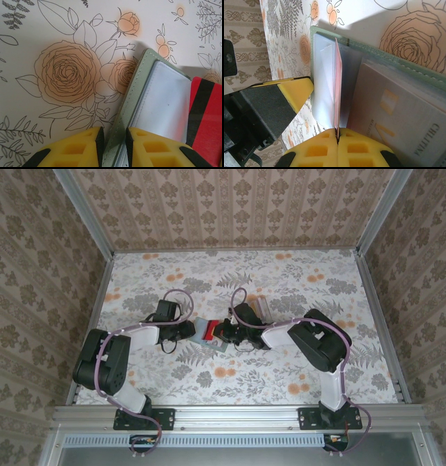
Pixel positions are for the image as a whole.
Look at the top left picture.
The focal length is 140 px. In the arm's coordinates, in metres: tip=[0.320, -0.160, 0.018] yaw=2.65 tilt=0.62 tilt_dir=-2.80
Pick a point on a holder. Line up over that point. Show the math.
Holder: pixel (133, 94)
Going straight down, the gripper lands at: (114, 133)
Gap right in the picture ≈ 0.013 m
Gap up in the picture ≈ 0.026 m
Picture right, in the arm's axes = (cos(yaw), sin(yaw)) = (cos(2.65), sin(2.65)) = (-0.882, 0.472)
Picture up, in the arm's axes = (-sin(yaw), cos(yaw)) = (-0.472, -0.882)
Move = gap right × picture right + gap up × picture up = 0.013 × (-0.882, 0.472) + 0.026 × (-0.472, -0.882) = (-0.024, -0.017) m
Target = tip + move = (0.320, -0.160) + (-0.024, -0.017) = (0.296, -0.177) m
Distance to move = √((-0.024)² + (-0.017)²) = 0.029 m
Already lined up (within 0.02 m)? 0.029 ≥ 0.02, so no
